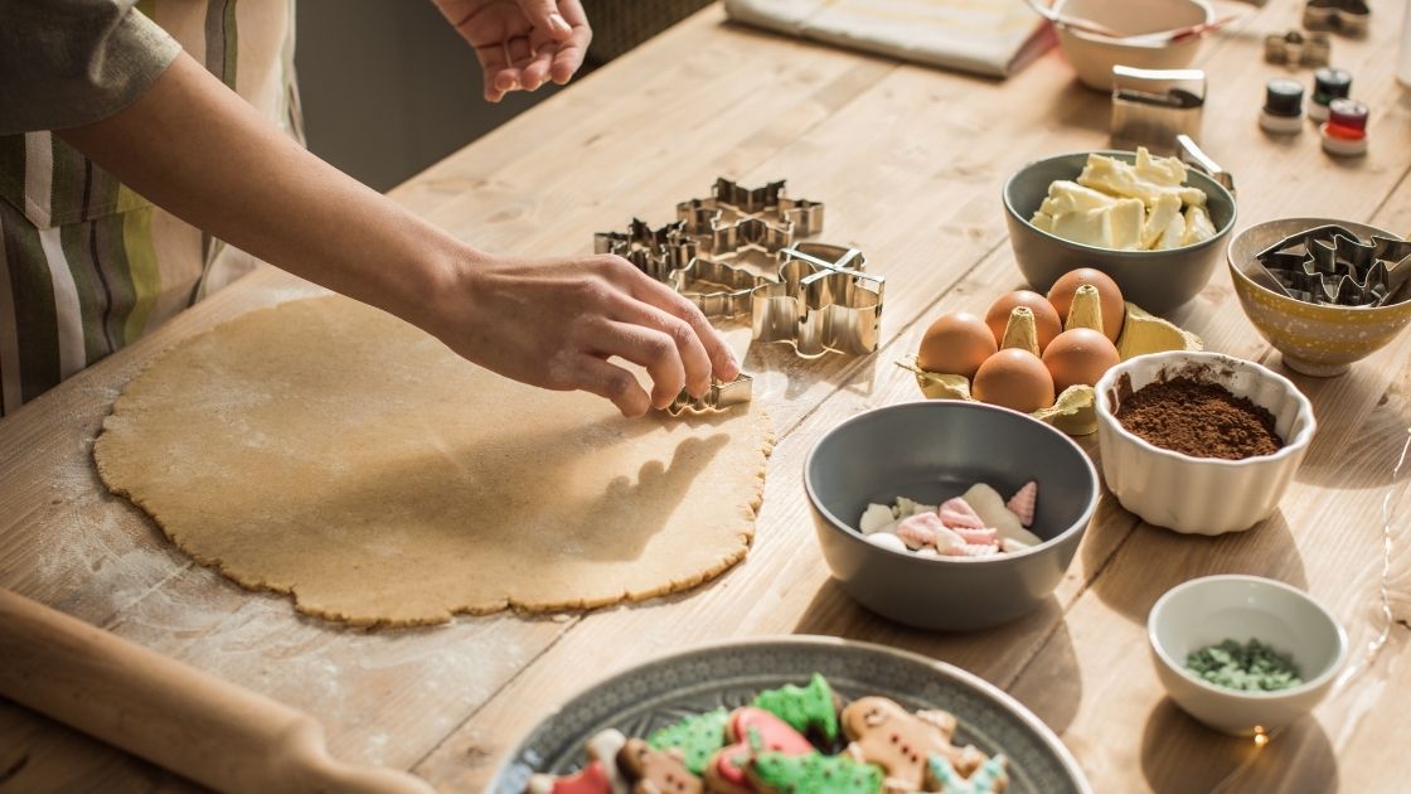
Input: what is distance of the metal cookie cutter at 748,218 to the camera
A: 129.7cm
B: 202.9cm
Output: A
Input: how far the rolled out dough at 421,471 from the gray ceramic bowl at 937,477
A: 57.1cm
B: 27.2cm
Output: B
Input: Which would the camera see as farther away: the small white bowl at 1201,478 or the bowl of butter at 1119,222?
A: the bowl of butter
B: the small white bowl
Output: A
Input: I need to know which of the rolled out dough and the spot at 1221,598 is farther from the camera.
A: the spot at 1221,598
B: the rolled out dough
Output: B
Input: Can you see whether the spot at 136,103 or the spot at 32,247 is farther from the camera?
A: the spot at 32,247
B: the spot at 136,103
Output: A
